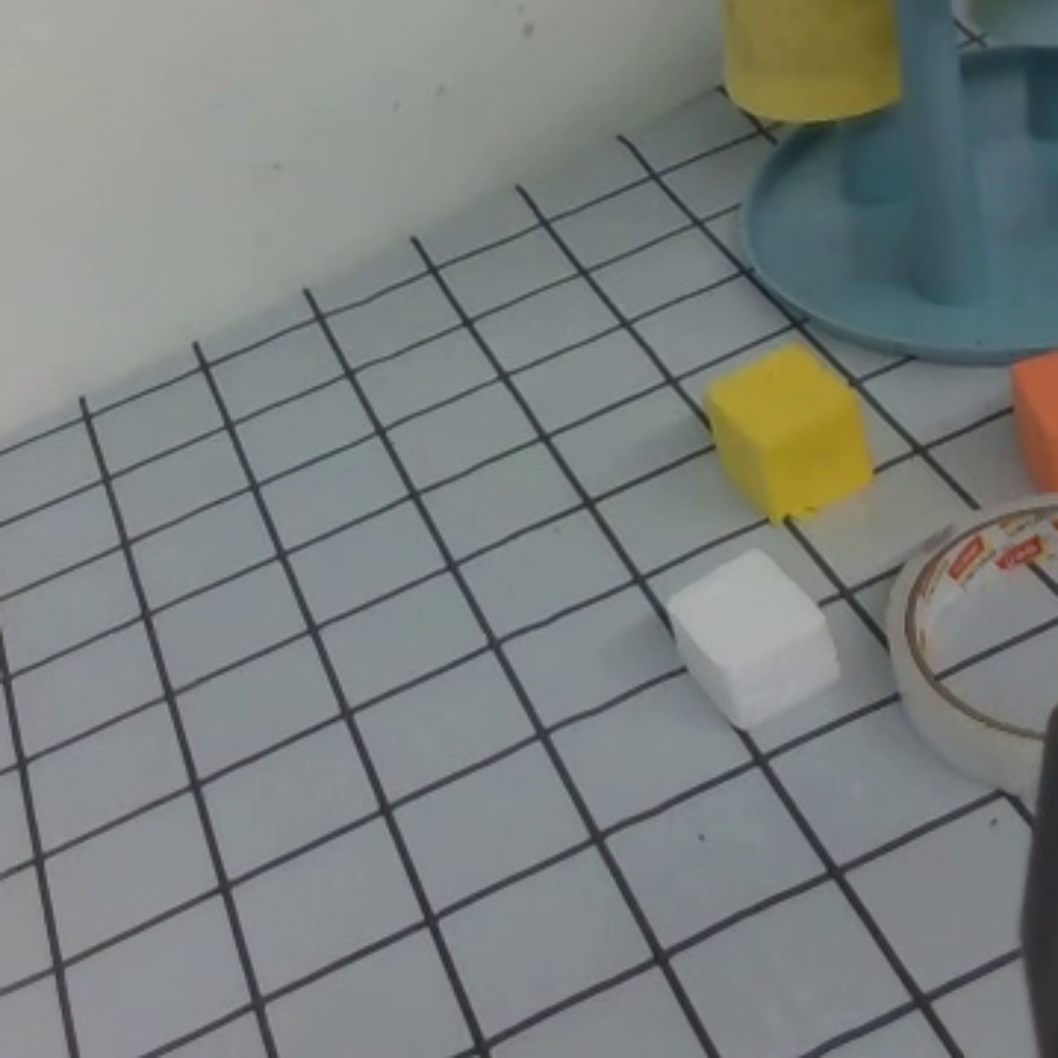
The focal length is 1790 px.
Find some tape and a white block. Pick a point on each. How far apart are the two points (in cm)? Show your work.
Tape: at (1021, 534), depth ≈ 50.0 cm
White block: at (752, 632), depth ≈ 47.5 cm
Offset in the image plane ≈ 8.1 cm
Depth offset = 50.0 − 47.5 = 2.5 cm
Distance = √(offset in the image plane² + depth offset²) = √(8.1² + 2.5²) = 8.5 cm
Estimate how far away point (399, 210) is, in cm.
71.2
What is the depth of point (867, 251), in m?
0.63
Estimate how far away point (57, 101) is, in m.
0.63
